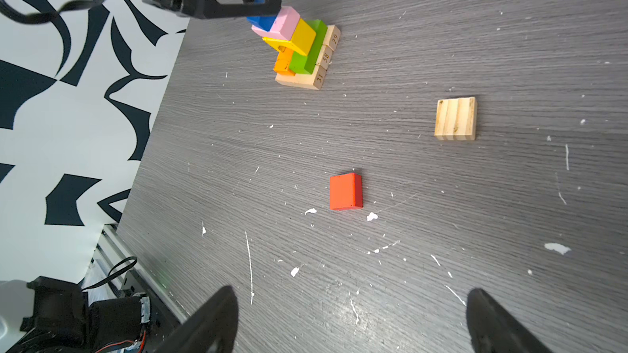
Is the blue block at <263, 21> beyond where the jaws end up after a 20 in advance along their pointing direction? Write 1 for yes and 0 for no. 0
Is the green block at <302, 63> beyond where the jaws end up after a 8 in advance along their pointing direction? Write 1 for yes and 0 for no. 1
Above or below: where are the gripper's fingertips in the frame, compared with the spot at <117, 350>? above
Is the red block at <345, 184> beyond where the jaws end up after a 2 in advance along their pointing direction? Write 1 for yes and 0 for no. 1
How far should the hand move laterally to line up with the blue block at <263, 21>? 3.5 in left
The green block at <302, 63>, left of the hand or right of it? left
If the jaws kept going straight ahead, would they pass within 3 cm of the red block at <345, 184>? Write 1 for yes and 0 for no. 0
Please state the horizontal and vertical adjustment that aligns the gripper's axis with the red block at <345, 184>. 0.2 in left; 2.2 in down
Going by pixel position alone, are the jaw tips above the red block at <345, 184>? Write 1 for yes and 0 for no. 0
